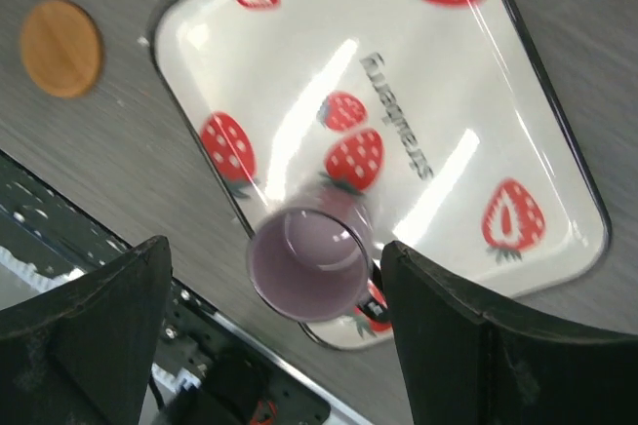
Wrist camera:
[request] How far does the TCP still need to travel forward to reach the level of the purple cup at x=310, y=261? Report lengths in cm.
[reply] Looks like 12.3 centimetres.
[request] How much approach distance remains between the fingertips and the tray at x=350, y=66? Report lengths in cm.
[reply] Approximately 21.6 centimetres.
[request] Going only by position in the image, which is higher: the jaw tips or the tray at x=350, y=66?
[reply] In the image, the tray at x=350, y=66 appears higher than the jaw tips.
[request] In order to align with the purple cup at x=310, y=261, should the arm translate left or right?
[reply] Right, judging by the image.
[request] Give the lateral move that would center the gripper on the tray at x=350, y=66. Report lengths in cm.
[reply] Looks like 5.8 centimetres right.
